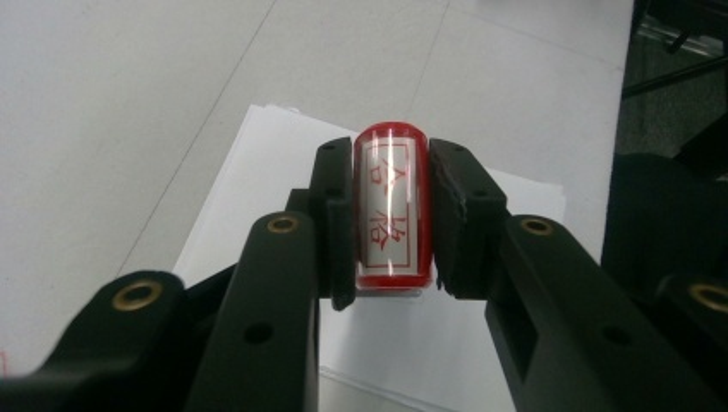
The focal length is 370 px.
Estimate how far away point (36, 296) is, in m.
0.151
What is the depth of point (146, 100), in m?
0.182
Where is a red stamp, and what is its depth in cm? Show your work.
Location: (390, 210)
Edges: (390, 122), (394, 289)
Span in the image = sqrt((394 - 390)**2 + (289 - 122)**2) = 167 px
Actual span ~ 4.7 cm
Depth = focal length * actual span / span in the image = 370 * 4.7 / 167 = 10.4 cm
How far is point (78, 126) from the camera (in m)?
0.175
